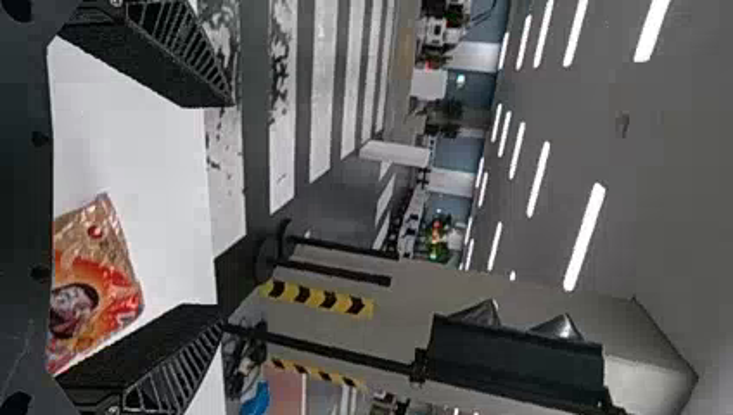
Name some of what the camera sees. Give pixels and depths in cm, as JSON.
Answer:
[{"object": "bag", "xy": [95, 275], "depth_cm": 34.3}]

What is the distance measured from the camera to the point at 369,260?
3.15 metres

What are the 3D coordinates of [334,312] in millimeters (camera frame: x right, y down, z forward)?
(-218, 721, 2539)

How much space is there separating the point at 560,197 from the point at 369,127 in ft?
8.93

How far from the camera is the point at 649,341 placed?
2.36m

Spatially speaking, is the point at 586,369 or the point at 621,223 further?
the point at 621,223

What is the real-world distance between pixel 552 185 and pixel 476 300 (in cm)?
339.1

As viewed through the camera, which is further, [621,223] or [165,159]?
[621,223]

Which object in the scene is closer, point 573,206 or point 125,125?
point 125,125

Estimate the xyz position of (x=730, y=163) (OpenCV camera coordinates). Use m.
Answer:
(2.080, -0.243, 2.129)

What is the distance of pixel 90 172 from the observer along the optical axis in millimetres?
391

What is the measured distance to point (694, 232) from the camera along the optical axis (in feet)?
7.60

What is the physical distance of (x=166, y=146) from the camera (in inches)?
19.36

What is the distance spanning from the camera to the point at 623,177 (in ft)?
10.90

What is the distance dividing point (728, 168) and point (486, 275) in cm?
162.1

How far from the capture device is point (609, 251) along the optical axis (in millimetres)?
3351

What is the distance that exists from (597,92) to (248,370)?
4.54m

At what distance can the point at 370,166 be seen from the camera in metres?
5.91
